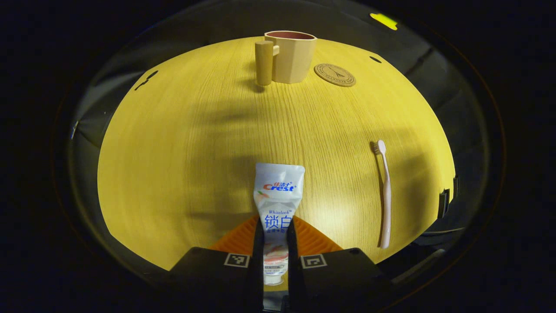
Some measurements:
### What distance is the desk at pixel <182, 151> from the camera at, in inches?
Somewhere near 6.5 in.

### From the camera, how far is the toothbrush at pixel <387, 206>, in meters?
Roughly 0.146 m from the viewpoint.

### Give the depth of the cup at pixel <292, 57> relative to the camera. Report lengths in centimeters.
Roughly 14.3 cm.

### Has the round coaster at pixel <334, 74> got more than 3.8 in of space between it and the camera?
Yes

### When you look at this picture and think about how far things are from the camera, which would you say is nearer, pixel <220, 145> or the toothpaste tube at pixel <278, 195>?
I'd say the toothpaste tube at pixel <278, 195>.

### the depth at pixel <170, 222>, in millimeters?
The camera is 135 mm from pixel <170, 222>.

